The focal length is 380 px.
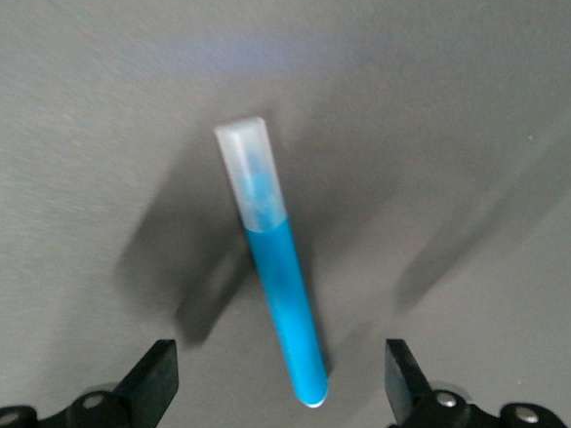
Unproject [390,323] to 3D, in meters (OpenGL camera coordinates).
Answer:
(0.050, -0.052, -0.175)

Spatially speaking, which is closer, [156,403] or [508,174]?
[156,403]

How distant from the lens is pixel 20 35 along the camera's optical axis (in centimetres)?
10.6

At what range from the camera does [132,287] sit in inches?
5.64

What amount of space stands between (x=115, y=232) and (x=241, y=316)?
6.0 centimetres

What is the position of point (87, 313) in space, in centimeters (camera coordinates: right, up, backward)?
(-7.5, -3.8, -14.5)

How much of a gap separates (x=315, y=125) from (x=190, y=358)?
11.1 cm

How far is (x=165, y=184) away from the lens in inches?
5.10

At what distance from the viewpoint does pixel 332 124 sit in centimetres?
13.1

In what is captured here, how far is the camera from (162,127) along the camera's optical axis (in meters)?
0.122

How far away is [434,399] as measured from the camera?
10.3cm

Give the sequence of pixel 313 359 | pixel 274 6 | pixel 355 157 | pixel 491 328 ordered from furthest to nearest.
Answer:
pixel 491 328 → pixel 313 359 → pixel 355 157 → pixel 274 6

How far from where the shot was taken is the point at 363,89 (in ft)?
0.420

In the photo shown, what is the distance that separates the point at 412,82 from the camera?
130 millimetres

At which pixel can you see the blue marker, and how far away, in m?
[287, 297], 0.146 m

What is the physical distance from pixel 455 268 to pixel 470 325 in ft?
0.130

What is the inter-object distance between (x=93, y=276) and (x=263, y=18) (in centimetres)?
10.6

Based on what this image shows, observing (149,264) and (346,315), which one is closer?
(149,264)
